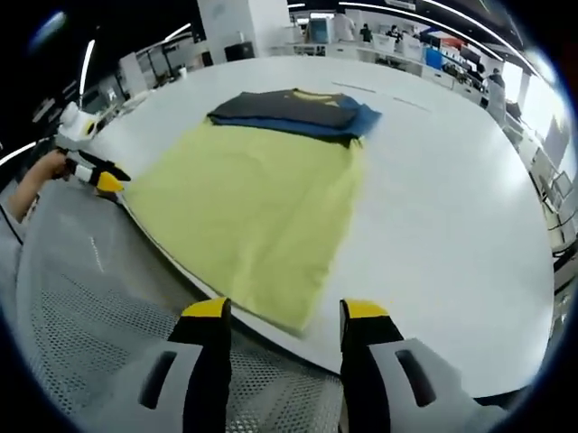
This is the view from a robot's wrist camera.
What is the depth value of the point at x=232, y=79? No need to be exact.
601 mm.
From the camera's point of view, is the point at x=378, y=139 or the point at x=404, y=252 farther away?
The point at x=378, y=139.
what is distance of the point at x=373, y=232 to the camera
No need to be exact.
170 mm.
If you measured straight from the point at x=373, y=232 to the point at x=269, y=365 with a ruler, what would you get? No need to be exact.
149 mm.
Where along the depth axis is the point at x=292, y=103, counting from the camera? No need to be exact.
350 mm.
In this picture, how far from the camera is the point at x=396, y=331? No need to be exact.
63 mm.
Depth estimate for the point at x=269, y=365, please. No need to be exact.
114 mm.
